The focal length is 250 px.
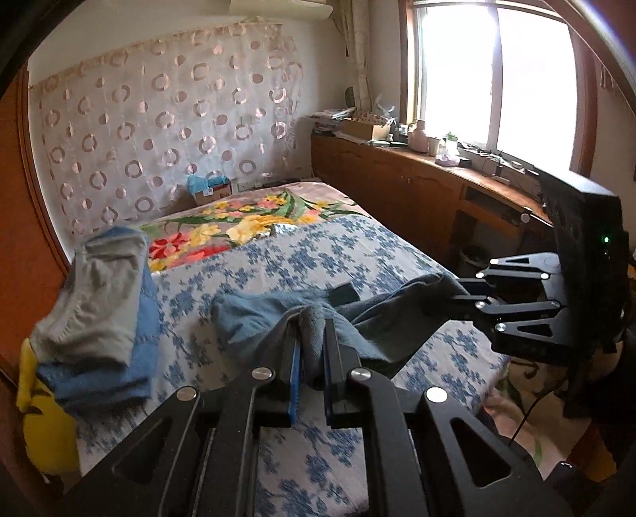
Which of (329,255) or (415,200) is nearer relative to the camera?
(329,255)

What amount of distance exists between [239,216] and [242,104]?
1.15m

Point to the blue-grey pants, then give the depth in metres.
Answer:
(382, 314), 0.186 metres

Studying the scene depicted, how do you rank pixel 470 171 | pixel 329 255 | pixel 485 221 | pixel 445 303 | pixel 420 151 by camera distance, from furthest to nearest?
pixel 420 151, pixel 470 171, pixel 485 221, pixel 329 255, pixel 445 303

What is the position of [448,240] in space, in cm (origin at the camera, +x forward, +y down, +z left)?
(131.0, -16.5, -82.4)

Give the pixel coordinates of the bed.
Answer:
(302,263)

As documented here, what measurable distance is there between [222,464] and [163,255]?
3.532 feet

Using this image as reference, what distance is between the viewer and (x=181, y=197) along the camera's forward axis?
1.76 meters

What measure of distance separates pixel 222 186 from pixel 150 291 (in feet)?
5.32

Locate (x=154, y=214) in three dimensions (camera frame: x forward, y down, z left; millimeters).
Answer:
(1690, -441, 1290)

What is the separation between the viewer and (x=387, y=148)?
150.2cm

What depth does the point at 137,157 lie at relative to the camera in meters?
1.37

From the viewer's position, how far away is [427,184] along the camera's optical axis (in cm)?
130.0

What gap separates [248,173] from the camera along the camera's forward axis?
1.94 metres

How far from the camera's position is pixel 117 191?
1.41m

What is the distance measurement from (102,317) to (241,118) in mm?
1954

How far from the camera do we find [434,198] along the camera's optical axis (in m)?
1.29

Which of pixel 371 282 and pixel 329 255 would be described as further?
pixel 329 255

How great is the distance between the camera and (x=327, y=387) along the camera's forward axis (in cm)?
7.4
